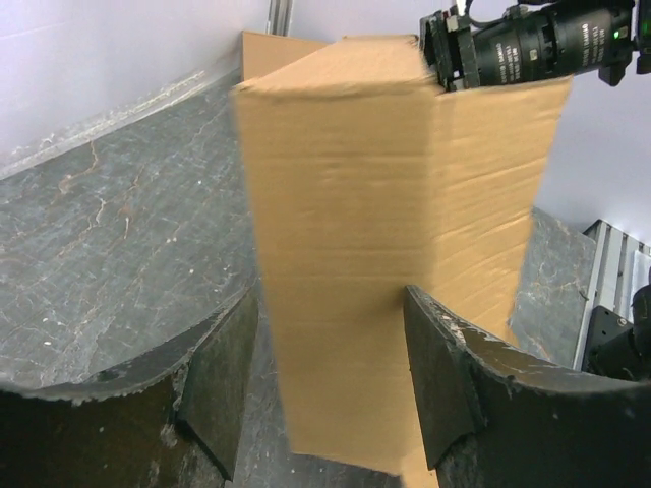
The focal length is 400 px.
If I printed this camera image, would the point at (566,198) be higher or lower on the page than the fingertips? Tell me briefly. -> The point at (566,198) is higher in the camera image.
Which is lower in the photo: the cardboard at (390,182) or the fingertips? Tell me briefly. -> The fingertips are lower in the photo.
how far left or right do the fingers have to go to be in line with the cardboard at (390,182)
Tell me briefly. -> Just about 0.022 meters right.
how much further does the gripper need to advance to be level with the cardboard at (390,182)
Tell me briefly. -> Around 0.019 meters forward.
